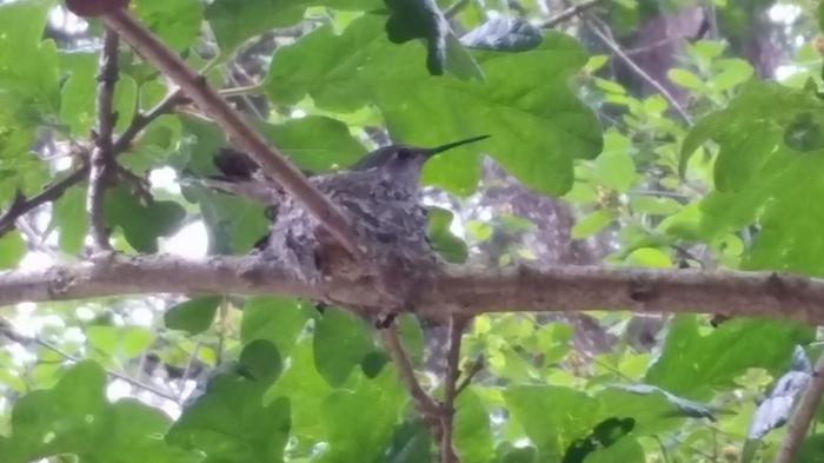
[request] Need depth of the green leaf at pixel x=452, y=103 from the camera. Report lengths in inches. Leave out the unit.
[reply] 19.7
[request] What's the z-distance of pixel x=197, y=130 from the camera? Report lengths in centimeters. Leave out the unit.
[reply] 53.1
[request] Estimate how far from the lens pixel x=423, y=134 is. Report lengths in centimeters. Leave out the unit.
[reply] 50.7
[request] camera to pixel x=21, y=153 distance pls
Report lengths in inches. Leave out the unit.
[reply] 20.4
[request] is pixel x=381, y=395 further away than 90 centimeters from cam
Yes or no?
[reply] no
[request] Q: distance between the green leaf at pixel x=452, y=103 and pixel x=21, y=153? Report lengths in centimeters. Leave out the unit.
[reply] 12.8
